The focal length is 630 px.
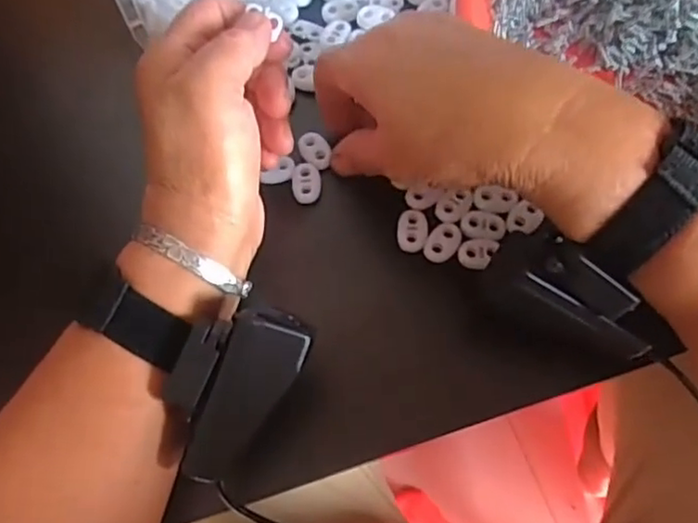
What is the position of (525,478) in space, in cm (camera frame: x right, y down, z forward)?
(27.3, 33.8, 98.8)

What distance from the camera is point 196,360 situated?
0.780 ft

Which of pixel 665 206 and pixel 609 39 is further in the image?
pixel 609 39

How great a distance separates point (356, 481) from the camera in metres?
0.481

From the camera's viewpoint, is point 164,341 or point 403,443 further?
point 403,443

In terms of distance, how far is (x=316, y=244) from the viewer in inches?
13.04

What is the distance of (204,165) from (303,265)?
9.9 centimetres

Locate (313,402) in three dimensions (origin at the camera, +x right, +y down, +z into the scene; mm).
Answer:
(-18, 71, 317)

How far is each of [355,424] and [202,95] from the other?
0.174 m

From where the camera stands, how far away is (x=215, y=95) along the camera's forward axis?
9.50 inches

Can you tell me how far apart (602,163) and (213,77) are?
0.149 m

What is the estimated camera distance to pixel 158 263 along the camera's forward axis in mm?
246

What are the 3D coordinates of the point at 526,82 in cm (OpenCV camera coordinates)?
(6.6, -6.7, 24.1)

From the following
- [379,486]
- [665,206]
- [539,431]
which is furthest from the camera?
[539,431]

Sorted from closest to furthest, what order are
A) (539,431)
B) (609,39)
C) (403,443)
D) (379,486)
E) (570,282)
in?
(570,282), (403,443), (609,39), (379,486), (539,431)

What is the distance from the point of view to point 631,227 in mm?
241

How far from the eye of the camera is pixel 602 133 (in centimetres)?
23.3

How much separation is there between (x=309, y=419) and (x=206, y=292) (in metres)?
0.099

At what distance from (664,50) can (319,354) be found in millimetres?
251

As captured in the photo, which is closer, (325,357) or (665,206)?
(665,206)

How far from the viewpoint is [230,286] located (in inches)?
10.22

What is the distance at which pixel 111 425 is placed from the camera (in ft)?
0.775

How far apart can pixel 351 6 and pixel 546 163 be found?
192mm
